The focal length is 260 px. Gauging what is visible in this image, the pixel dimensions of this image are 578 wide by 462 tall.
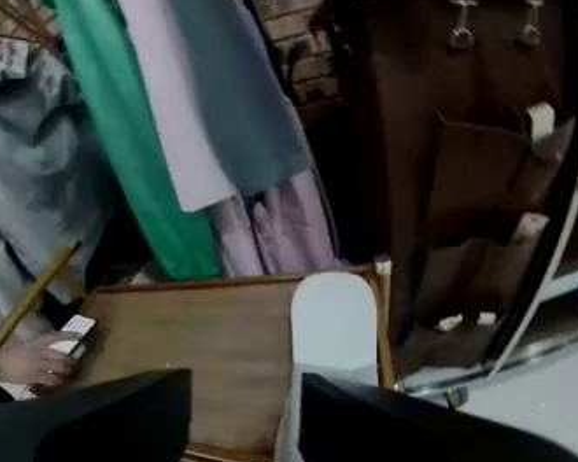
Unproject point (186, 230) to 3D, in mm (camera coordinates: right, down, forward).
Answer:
(-177, -2, 435)

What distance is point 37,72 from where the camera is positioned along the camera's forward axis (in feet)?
1.64

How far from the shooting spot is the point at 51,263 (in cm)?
45.4

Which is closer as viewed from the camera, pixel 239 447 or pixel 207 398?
pixel 239 447

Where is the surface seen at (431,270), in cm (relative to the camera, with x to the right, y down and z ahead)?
(24.1, 6.4, 42.3)

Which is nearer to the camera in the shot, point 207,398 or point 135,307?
point 207,398

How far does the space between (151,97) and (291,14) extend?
53.3 centimetres

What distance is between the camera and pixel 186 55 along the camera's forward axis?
277mm

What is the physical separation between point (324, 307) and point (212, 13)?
1.299 feet

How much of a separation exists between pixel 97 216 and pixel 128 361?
520 mm

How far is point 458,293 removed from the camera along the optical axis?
18.58 inches

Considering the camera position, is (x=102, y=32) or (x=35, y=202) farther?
(x=35, y=202)

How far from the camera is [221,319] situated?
1.372 feet

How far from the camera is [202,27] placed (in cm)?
25.0

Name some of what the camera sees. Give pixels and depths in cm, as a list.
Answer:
- slipper (328, 324): 34.5 cm

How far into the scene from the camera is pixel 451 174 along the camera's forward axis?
0.32m

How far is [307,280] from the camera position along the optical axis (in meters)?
0.41

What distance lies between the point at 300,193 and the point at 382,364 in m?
0.30
